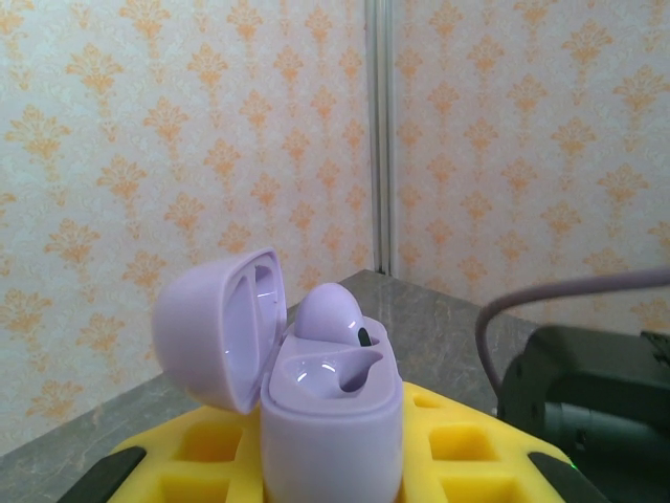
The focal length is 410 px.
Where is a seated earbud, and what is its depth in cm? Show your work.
Pixel: (329, 314)
Opposite edges: (299, 308), (362, 317)
Apparent size = √((362 - 299)² + (317 - 308)²) = 64 px
True size ≈ 1.2 cm
Depth = focal length · true size / apparent size = 410 · 1.2 / 64 = 7.7 cm
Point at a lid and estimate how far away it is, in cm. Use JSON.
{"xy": [220, 316], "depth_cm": 5.5}
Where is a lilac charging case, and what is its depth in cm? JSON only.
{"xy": [331, 427], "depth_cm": 5.0}
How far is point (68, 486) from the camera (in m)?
0.429
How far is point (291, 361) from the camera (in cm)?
6.5
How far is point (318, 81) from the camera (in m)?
0.693
